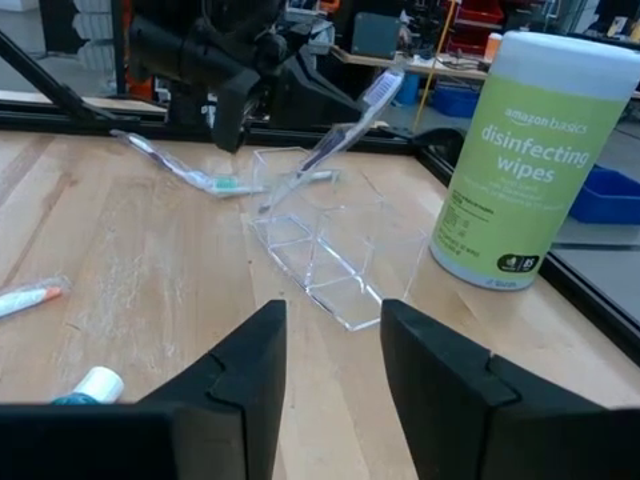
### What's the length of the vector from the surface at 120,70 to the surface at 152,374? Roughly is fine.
258 centimeters

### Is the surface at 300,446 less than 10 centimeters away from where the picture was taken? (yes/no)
No

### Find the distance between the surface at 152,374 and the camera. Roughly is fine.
27 centimeters

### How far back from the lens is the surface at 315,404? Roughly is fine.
27 centimeters

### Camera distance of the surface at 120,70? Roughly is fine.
238 centimeters

